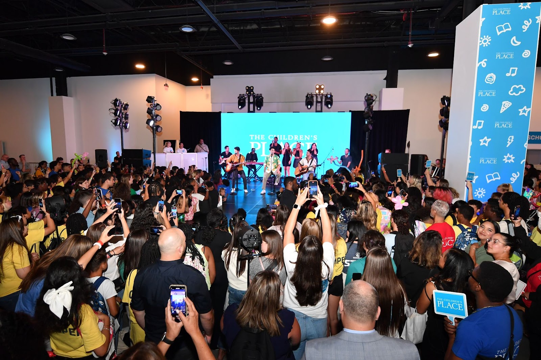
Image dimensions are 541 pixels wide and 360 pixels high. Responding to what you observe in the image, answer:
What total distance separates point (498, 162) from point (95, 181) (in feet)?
24.3

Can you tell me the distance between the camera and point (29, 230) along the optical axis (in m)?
3.13

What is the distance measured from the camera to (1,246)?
8.38ft

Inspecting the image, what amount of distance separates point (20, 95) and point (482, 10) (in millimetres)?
18611

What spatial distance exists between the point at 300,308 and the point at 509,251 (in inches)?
71.3

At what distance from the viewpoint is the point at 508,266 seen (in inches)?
101

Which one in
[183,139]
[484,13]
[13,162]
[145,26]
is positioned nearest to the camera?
[484,13]

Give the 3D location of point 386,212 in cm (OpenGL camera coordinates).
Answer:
(148, -41, -408)

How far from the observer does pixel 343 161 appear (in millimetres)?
12375

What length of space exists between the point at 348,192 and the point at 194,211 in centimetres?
248

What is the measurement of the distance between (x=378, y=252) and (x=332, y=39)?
11.3 m

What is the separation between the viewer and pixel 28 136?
50.5 feet

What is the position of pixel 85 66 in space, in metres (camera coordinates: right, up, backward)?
(-8.38, 5.17, -14.52)

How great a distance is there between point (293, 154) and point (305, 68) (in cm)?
452

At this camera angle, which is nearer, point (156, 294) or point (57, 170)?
point (156, 294)

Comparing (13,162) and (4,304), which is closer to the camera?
(4,304)

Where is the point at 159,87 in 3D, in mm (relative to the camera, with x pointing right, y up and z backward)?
(-5069, 4217, -14688)

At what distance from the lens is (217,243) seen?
3.10 m

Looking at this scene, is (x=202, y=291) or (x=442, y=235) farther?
(x=442, y=235)

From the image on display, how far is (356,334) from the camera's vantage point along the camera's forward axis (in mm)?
1551

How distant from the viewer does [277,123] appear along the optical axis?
46.6ft

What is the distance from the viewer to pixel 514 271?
257 centimetres

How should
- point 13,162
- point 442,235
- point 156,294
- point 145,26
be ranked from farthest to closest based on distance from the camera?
point 145,26, point 13,162, point 442,235, point 156,294
